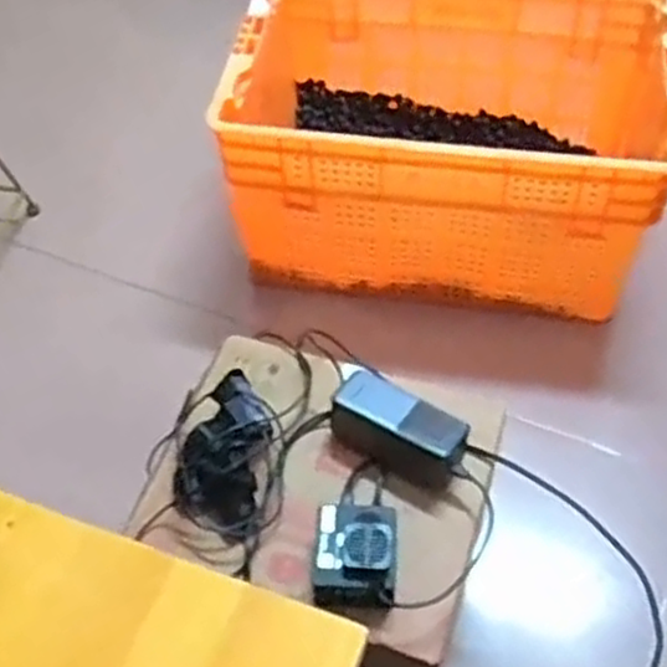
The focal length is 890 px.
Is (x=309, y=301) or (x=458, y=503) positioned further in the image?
(x=309, y=301)

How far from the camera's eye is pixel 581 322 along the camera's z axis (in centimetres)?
122.6

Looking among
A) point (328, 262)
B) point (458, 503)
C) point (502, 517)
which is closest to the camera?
point (458, 503)

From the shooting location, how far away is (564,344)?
126.9 cm

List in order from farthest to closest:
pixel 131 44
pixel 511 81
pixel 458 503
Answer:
pixel 131 44, pixel 511 81, pixel 458 503

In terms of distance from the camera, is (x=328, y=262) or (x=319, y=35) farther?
(x=319, y=35)

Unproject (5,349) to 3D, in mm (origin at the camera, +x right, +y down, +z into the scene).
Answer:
(-481, 24, 1322)

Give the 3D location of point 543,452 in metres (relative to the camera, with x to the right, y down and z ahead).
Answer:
(0.269, 0.153, 1.132)

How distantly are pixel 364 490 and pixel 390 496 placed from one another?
27mm

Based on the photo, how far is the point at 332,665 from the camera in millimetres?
495

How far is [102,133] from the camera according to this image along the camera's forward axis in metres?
2.372

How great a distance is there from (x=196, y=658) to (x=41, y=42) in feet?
6.825

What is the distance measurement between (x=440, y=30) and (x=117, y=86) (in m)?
1.230

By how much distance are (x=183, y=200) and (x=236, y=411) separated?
165.4cm

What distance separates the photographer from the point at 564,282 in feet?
3.863

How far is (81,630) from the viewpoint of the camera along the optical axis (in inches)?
20.12

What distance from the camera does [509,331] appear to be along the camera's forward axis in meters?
1.280

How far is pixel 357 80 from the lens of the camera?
1406mm

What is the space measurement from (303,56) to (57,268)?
1.648 ft

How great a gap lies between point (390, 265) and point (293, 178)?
194 millimetres

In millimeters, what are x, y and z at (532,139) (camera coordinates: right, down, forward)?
(320, -312, 1418)

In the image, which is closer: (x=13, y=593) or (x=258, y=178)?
(x=13, y=593)

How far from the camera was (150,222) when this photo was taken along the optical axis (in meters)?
2.462
